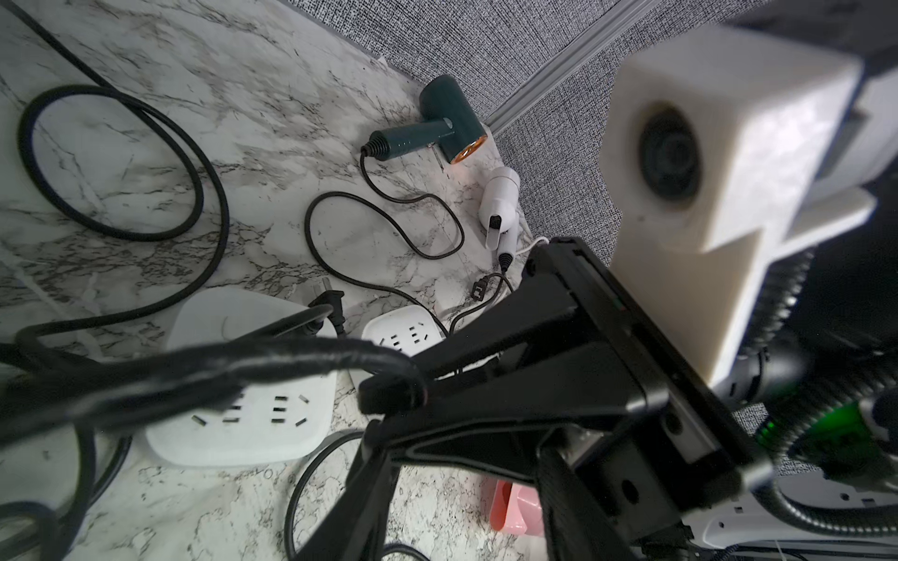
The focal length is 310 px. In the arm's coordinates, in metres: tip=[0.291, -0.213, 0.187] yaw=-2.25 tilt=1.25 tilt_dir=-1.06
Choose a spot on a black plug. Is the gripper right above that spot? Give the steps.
Black plug: at (325, 295)
Spot straight below the gripper: (445, 465)
Error right in the picture ≈ 0.006 m, after correcting for the viewing angle (in raw pixels, the point is left of the landing spot)
Error up in the picture ≈ 0.123 m
Picture right, in the arm's axes = (cos(yaw), sin(yaw)) = (cos(-2.25), sin(-2.25)) = (-0.628, -0.778)
Picture up, in the arm's axes = (-sin(yaw), cos(yaw)) = (0.778, -0.628)
Move = error right · picture right + error up · picture up = 0.006 · (-0.628, -0.778) + 0.123 · (0.778, -0.628) = (0.092, -0.082) m
Target = tip + move = (0.291, -0.213) + (0.092, -0.082) = (0.383, -0.295) m
Length of the move = √(0.092² + (-0.082)²) = 0.123 m
Lined up (within 0.02 m)? 0.123 ≥ 0.02, so no
